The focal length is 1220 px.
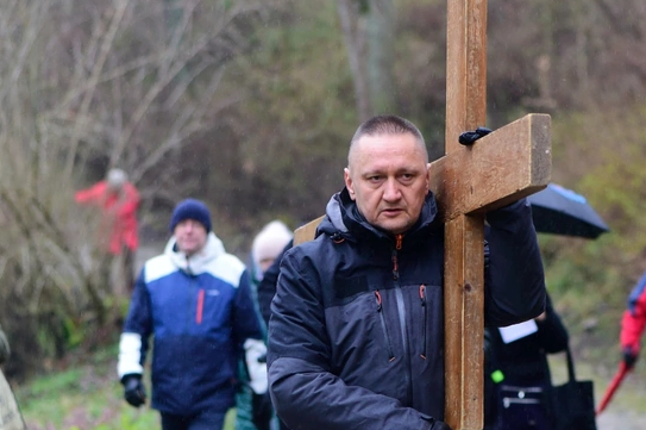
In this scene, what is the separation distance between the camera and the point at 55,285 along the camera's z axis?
1581 centimetres

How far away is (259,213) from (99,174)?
5439 millimetres

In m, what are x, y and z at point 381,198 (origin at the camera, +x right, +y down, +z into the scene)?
(0.17, -0.05, 3.64)

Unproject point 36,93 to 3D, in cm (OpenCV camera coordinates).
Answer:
(-361, -153, 1537)

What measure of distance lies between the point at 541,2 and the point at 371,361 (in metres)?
22.8

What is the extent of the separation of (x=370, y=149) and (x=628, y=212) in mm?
13297

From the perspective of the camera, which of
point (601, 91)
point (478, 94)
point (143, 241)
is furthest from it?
point (143, 241)

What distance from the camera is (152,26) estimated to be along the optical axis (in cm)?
2188

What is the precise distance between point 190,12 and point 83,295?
175 inches

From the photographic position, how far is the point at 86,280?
16.1m

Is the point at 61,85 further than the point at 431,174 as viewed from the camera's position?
Yes

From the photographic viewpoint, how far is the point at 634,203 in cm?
1667

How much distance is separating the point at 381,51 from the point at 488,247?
21.1 metres

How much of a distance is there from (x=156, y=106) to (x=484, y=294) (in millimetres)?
17694

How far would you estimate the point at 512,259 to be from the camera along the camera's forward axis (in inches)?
140

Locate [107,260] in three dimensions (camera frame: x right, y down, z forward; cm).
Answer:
(-301, 63, 1702)

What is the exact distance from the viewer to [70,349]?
1638 cm

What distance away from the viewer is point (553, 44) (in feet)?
81.4

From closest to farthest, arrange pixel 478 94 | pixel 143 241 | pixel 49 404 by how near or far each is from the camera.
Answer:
pixel 478 94, pixel 49 404, pixel 143 241

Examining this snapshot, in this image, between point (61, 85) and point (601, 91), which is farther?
point (601, 91)

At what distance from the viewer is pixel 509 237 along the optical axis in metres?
3.52

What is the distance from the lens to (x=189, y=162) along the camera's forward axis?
28.0 m

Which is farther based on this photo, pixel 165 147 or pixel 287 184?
pixel 287 184
